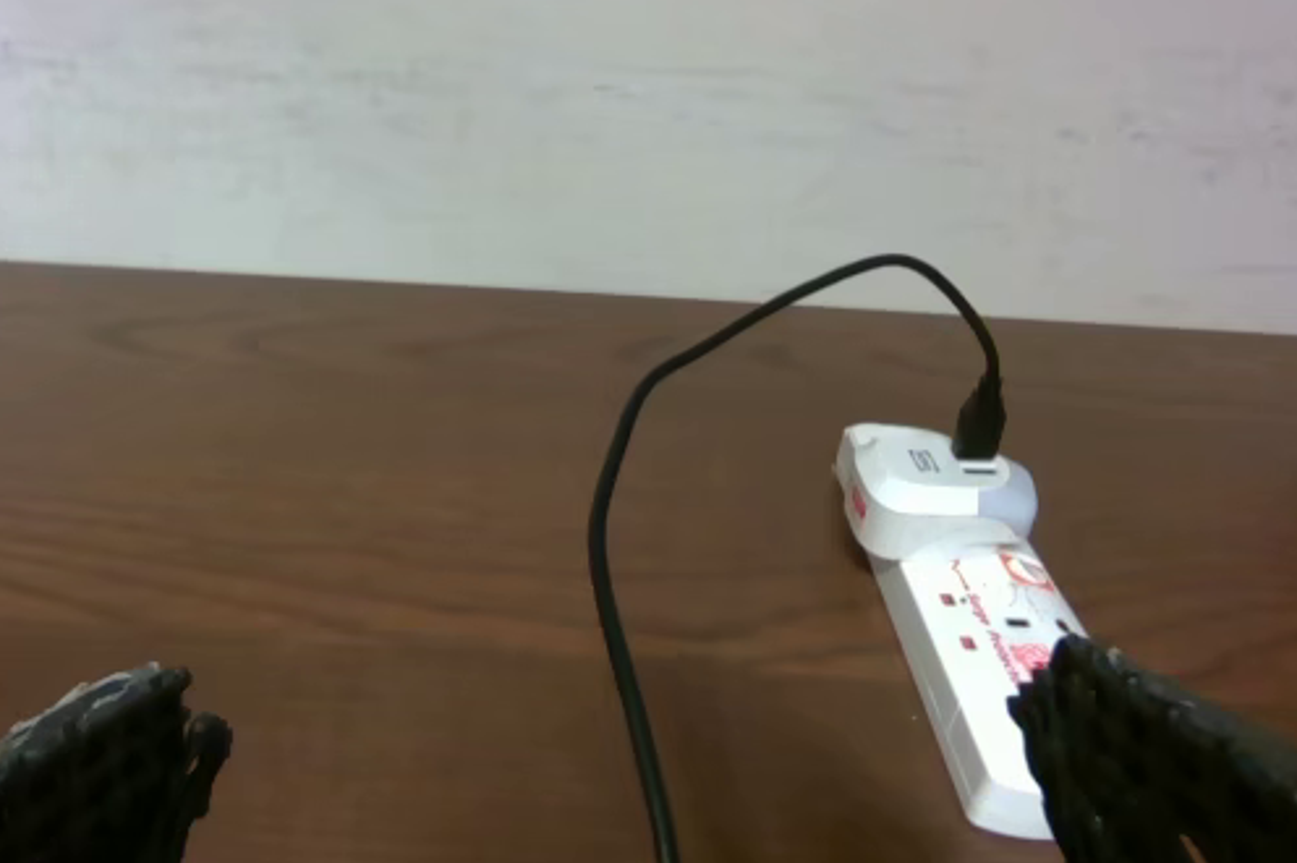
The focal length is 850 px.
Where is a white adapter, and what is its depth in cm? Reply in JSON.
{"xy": [940, 511], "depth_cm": 34.9}
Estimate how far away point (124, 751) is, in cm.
8.3
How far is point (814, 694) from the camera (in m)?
0.309
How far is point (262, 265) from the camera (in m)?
0.613
